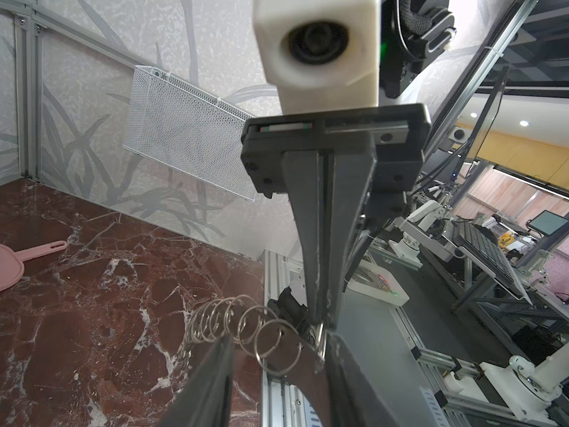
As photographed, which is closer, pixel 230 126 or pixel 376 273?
pixel 230 126

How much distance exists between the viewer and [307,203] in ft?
0.38

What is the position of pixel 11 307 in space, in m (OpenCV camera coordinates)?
(-0.462, 0.149, 0.393)

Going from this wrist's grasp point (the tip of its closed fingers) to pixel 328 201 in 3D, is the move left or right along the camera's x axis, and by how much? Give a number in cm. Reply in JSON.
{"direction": "right", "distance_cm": 2.4}

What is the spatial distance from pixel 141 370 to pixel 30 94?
689 millimetres

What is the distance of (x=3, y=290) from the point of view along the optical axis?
1.331ft

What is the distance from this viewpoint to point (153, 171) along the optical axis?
28.23 inches

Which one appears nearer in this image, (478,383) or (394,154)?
(394,154)

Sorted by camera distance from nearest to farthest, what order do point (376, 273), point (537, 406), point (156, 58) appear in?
point (156, 58)
point (537, 406)
point (376, 273)

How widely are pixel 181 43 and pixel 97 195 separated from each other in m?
0.50

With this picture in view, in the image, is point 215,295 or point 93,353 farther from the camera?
point 215,295

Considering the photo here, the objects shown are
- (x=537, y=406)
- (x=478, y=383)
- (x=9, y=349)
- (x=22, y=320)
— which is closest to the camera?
(x=9, y=349)

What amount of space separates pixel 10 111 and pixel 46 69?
130 mm

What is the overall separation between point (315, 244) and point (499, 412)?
3.109ft

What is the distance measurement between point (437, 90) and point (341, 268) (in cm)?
75.9

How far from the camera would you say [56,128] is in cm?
64.4

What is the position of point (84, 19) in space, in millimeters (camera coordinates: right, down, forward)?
(-471, -427, 548)

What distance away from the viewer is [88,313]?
17.36 inches

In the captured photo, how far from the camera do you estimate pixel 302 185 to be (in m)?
0.12

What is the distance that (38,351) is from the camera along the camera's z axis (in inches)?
14.41

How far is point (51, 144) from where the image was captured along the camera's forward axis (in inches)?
26.00

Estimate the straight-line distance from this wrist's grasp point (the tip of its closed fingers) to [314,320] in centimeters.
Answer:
2.1

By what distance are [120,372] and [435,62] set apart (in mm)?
943

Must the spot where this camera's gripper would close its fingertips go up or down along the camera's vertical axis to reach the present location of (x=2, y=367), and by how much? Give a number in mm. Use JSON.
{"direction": "down", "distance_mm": 157}

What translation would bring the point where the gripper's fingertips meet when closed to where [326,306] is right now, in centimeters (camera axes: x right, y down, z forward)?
(2.2, -1.0, 1.5)

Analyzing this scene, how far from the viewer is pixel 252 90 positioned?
64.0 cm

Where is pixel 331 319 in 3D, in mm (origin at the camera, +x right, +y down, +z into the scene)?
(21, 44, 108)
